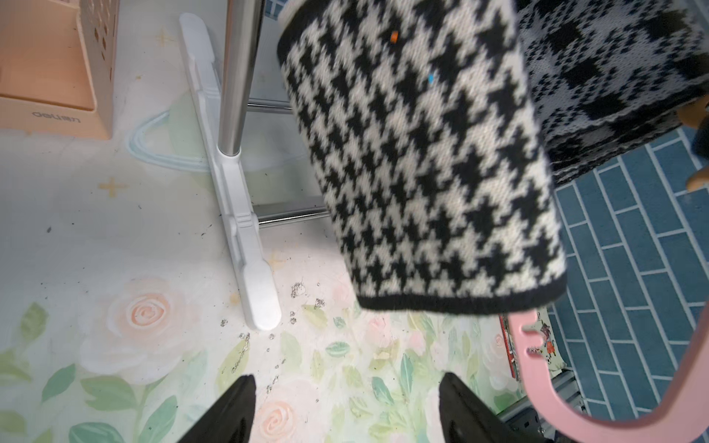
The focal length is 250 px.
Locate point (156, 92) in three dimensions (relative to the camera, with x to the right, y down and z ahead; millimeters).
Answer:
(-243, -165, 314)

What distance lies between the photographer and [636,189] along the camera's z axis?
0.516m

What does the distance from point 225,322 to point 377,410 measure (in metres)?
0.234

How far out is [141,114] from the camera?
0.984 feet

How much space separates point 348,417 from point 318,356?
8.3 centimetres

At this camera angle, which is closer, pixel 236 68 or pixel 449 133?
pixel 449 133

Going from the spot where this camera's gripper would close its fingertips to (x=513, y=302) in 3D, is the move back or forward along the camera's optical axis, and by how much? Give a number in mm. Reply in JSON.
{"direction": "forward", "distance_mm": 39}

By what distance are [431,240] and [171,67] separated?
0.399 m

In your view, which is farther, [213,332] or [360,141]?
[213,332]

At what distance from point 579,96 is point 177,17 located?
1.620 feet

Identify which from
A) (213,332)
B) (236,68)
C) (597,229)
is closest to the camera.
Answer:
(236,68)

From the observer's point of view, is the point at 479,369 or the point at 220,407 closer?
the point at 220,407

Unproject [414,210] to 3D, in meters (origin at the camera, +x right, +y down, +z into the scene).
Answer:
(0.042, -0.012, 0.155)

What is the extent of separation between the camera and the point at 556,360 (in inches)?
22.85

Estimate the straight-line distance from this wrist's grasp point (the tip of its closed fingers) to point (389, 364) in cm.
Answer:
31.4

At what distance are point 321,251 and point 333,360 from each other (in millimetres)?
140

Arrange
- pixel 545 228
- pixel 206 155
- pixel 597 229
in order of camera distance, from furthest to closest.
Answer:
pixel 597 229, pixel 206 155, pixel 545 228

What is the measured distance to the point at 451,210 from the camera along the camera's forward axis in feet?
0.461

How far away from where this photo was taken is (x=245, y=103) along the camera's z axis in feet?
0.756

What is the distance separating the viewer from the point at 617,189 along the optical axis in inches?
21.23

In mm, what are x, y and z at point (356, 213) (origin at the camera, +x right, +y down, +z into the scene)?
(6, -12, 186)

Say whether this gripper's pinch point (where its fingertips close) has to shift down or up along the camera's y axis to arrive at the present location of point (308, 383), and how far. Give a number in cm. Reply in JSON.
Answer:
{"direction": "down", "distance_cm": 12.7}

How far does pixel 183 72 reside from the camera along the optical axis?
0.337m

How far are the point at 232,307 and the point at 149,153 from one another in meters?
0.196

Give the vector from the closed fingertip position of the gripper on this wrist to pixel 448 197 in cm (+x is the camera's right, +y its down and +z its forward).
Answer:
(5.6, -6.8, 4.5)

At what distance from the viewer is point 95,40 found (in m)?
0.248

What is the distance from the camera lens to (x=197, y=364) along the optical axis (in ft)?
0.863
